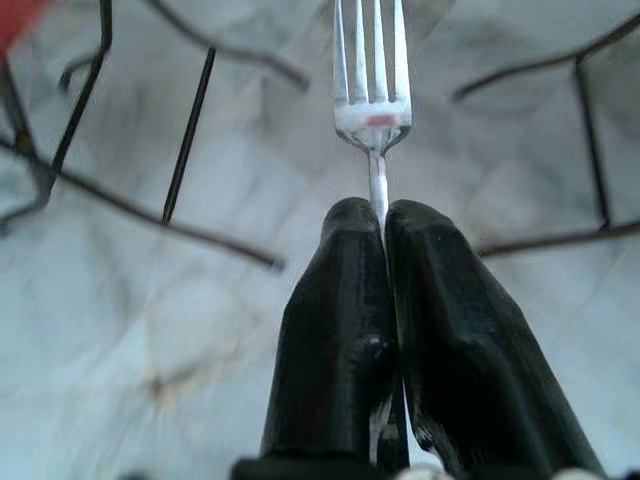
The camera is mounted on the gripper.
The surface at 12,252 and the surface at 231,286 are 50.5 cm apart.
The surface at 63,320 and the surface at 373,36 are 91.0 cm apart.
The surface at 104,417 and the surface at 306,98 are 79.1 cm apart.
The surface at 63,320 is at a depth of 81.2 cm.
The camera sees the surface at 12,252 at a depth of 86.8 cm.
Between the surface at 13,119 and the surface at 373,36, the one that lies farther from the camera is the surface at 13,119.
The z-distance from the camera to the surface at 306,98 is 95.7 cm.
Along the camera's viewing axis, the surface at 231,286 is 79.8 cm out.
